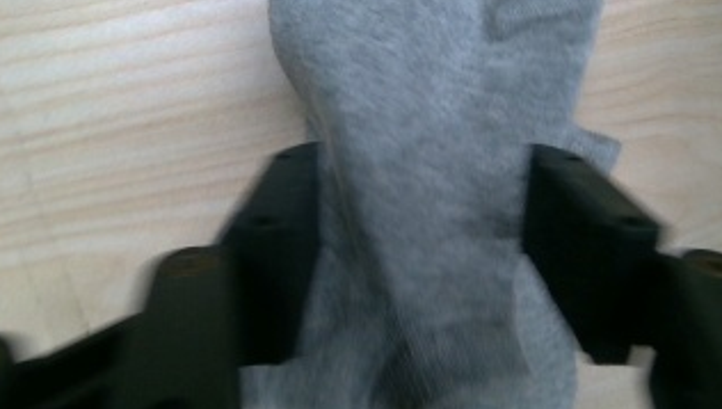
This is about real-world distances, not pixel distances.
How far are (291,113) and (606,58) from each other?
8.7cm

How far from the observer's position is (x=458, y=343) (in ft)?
0.362

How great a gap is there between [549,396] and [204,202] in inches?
3.97

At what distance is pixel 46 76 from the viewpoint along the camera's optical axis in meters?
0.125

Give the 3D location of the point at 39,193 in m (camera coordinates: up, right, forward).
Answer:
(0.003, -0.080, 0.129)

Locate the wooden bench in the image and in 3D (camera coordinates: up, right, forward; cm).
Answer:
(76, 58), at (3.6, -7.0, 12.5)

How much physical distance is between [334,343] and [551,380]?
0.055 m

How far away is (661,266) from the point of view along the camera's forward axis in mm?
73

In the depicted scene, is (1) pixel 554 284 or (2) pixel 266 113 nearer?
(1) pixel 554 284

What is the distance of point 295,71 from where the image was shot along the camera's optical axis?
0.104 metres

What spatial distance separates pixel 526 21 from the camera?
111 millimetres

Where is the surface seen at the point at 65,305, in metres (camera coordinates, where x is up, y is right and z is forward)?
(-0.026, -0.076, 0.133)

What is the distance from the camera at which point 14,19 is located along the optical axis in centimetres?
12.3

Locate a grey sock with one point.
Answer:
(444, 83)

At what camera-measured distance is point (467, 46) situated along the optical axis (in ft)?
0.363

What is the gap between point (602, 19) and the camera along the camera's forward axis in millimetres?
129

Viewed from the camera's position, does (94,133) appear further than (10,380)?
Yes

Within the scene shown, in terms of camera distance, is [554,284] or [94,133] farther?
[94,133]
